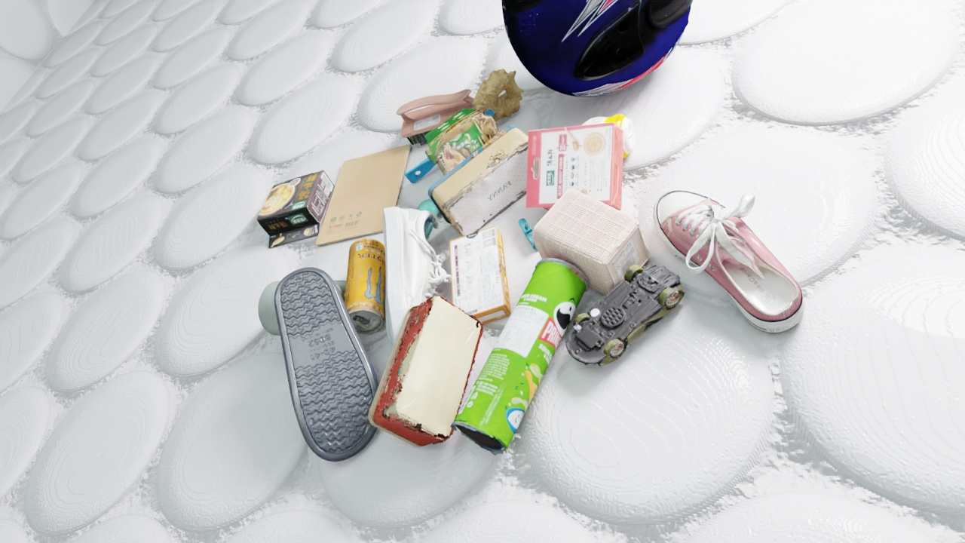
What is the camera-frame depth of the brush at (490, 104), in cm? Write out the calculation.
Edges: (407, 139), (522, 95)
Actual size across the view: about 20.6 cm
Size in pixels = sqrt((522 - 407)^2 + (139 - 95)^2) = 123 px
Focal length: about 690 px
Distance = focal length * actual size / size in pixels = 690 * 20.6 / 123 = 115.6 cm
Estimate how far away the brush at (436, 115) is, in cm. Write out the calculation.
Edges: (396, 113), (473, 100)
Actual size across the view: about 13.7 cm
Size in pixels = sqrt((473 - 396)^2 + (113 - 100)^2) = 78 px
Distance = focal length * actual size / size in pixels = 690 * 13.7 / 78 = 121.2 cm
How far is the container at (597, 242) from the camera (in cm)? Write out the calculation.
Edges: (551, 207), (643, 265)
Actual size across the view: about 13.7 cm
Size in pixels = sqrt((643 - 551)^2 + (265 - 207)^2) = 109 px
Distance = focal length * actual size / size in pixels = 690 * 13.7 / 109 = 86.7 cm
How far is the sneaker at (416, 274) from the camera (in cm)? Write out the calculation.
Edges: (391, 207), (394, 343)
Actual size across the view: about 19.0 cm
Size in pixels = sqrt((394 - 391)^2 + (343 - 207)^2) = 136 px
Distance = focal length * actual size / size in pixels = 690 * 19.0 / 136 = 96.4 cm
